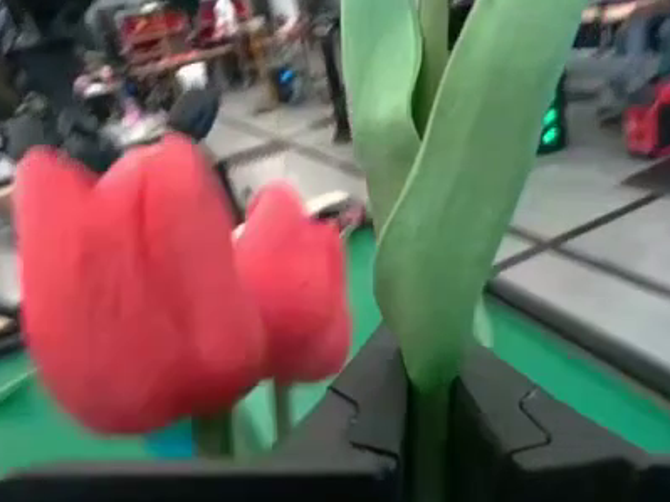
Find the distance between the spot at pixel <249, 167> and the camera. 4.494 metres
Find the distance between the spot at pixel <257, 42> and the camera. 5.472 metres
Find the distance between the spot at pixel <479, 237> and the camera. 0.079 metres
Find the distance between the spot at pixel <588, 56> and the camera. 3.204 metres
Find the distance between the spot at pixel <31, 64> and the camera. 0.506 metres
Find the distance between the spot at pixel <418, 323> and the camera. 0.084 metres
